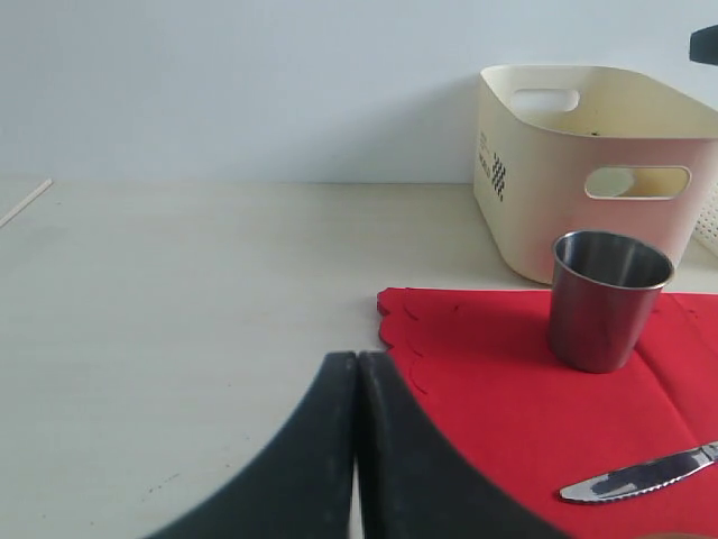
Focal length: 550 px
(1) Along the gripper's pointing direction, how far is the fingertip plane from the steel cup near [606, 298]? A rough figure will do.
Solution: 21 cm or so.
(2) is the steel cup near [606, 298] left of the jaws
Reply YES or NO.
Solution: NO
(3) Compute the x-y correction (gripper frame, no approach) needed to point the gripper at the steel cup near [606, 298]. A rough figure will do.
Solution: It's 15 cm right and 8 cm down in the gripper's frame.
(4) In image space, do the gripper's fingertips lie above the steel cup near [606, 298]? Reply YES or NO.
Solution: NO.
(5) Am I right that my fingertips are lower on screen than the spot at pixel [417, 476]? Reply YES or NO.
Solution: NO.
